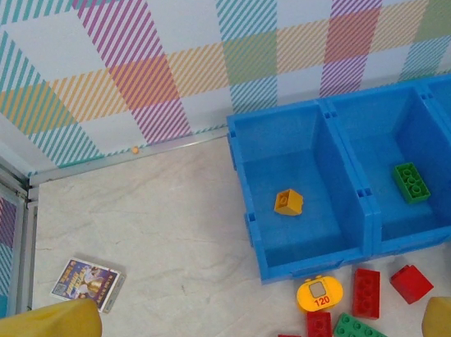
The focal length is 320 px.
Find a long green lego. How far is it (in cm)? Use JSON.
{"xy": [411, 180], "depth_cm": 52.5}
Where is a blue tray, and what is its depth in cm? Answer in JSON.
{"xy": [320, 261], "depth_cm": 43.2}
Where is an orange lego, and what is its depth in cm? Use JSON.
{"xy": [287, 202], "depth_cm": 50.3}
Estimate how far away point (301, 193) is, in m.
0.542
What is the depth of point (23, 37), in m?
0.407
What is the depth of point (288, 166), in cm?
56.8
